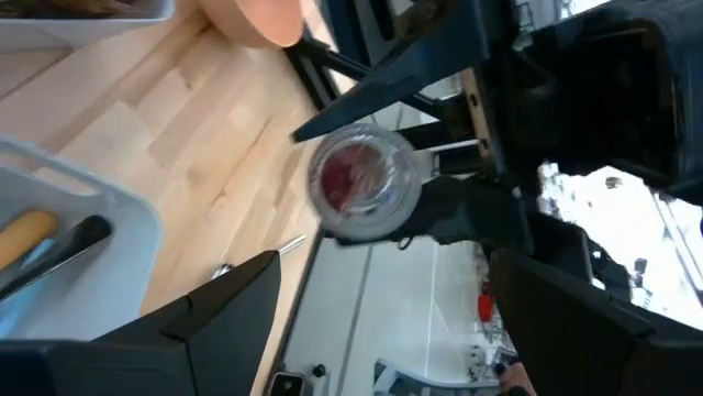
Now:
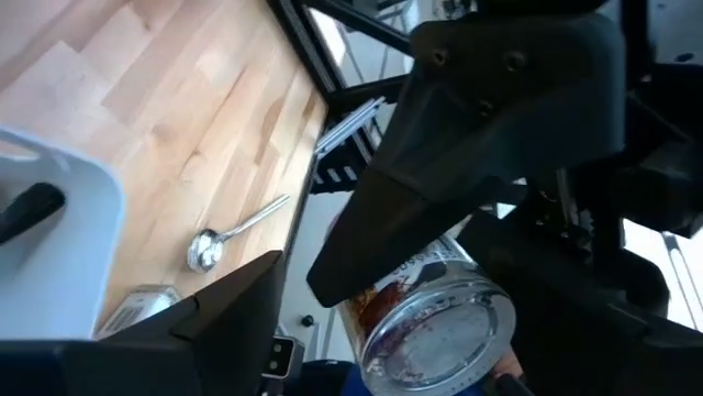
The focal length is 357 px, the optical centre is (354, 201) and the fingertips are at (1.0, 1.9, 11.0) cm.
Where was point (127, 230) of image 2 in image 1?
[158, 261]
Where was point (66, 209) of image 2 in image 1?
[112, 238]
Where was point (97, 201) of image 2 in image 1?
[137, 231]
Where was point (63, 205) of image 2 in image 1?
[110, 234]
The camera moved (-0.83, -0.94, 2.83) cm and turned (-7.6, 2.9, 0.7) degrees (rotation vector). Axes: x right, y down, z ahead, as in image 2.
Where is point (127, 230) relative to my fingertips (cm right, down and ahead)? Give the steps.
Match in image 1: (158, 261)
Lens distortion: small
Without the rotation = (158, 261) rotated by (7.6, -2.9, -0.7) degrees = (137, 217)
Disparity in y = 217 - 230 = -13 px
Pixels from centre = 217 - 201 = 16 px
Depth = (focal length * move down - pixels from centre * move ahead) / disparity = (357 * (-0.94) - 16 * 2.83) / (-13) = (-335.58 - 45.28) / (-13) = -380.86 / (-13) = 29.3 cm
Right of the camera: about -18.8 cm
Down from the camera: about 2.4 cm
From the fingertips = (right, down, depth) - fingertips = (-18.8, 2.4, 29.3) - (1.0, 1.9, 11.0) = (-19.8, 0.5, 18.3) cm
If I closed now, would that point be between the fingertips? no
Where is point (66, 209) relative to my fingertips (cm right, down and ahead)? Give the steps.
Match in image 1: (112, 238)
Lens distortion: small, but there's too little parallax to triangulate reliably
Estimated depth: about 21.3 cm
Right of the camera: about -17.4 cm
Down from the camera: about 0.5 cm
From the fingertips = (right, down, depth) - fingertips = (-17.4, 0.5, 21.3) - (1.0, 1.9, 11.0) = (-18.4, -1.4, 10.3) cm
If I closed now, would that point be between the fingertips? no
